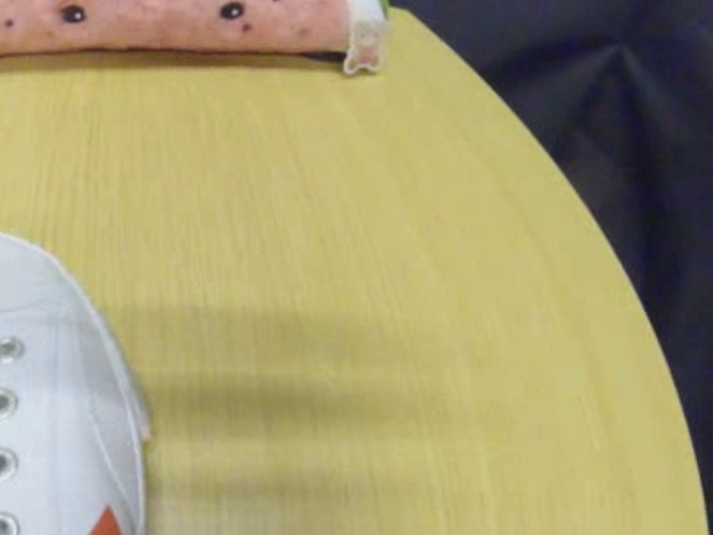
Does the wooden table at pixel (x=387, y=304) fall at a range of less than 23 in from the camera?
yes
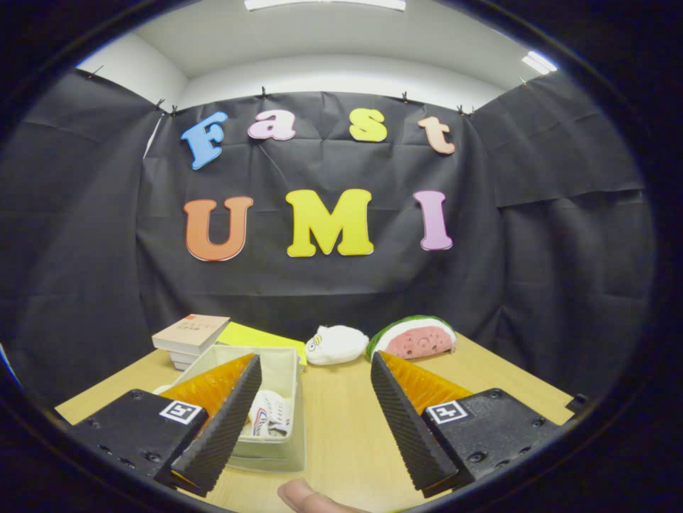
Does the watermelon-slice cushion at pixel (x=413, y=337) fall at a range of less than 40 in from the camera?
yes
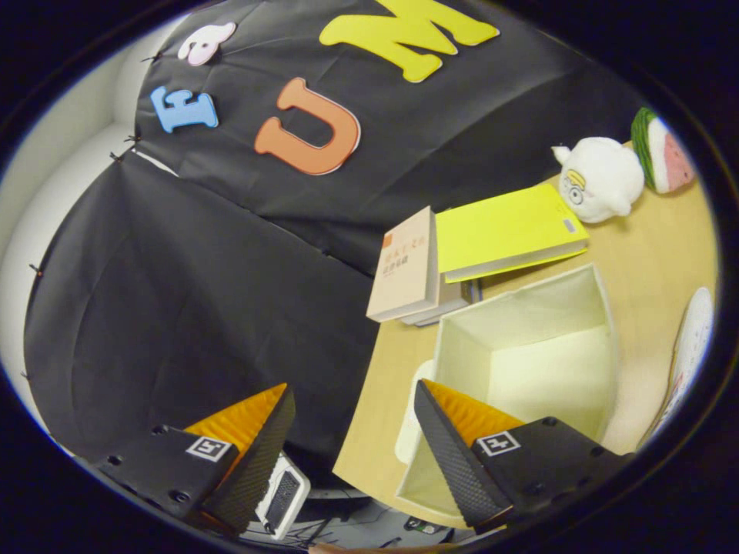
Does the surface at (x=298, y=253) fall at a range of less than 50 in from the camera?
yes
